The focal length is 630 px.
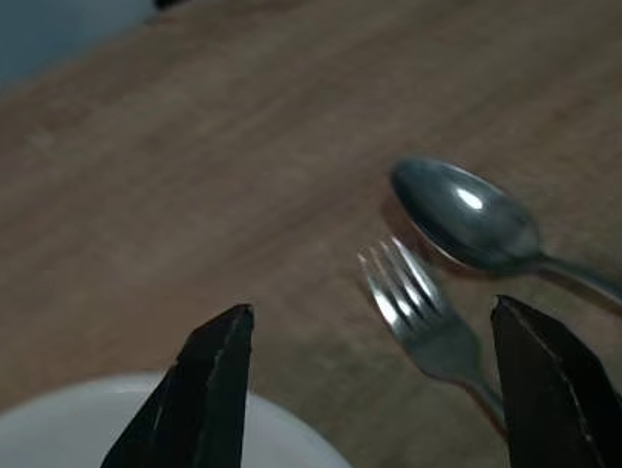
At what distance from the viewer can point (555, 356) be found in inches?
3.34

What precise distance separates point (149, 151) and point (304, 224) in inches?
4.12

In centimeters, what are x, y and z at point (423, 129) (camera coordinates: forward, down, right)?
(30.5, -5.1, 5.4)

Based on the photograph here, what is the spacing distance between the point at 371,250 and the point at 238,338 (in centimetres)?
16.1

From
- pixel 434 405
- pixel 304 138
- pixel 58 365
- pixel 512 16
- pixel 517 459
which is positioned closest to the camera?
pixel 517 459

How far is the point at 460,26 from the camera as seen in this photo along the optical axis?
359mm

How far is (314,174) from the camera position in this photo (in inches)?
11.65

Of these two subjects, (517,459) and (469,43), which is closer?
(517,459)

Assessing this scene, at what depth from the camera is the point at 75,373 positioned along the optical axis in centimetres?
24.0

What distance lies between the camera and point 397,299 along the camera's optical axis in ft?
0.780

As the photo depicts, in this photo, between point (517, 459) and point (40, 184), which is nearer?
point (517, 459)

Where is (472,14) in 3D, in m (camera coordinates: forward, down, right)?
(0.366, -0.128, 0.094)

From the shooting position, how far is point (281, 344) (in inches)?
9.28

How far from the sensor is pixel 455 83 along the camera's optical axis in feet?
1.065

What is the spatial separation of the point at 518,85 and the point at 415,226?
115 mm

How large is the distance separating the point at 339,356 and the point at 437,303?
4.2cm

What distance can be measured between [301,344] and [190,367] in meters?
0.151

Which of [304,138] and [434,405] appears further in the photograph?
[304,138]

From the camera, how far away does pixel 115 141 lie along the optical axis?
338 mm

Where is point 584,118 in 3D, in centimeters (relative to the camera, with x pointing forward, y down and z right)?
(29.0, -5.4, 12.7)

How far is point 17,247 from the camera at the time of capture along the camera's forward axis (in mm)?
295

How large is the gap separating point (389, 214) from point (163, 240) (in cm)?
10.2

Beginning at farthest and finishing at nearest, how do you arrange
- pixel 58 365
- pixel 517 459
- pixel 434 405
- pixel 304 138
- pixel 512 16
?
pixel 512 16
pixel 304 138
pixel 58 365
pixel 434 405
pixel 517 459
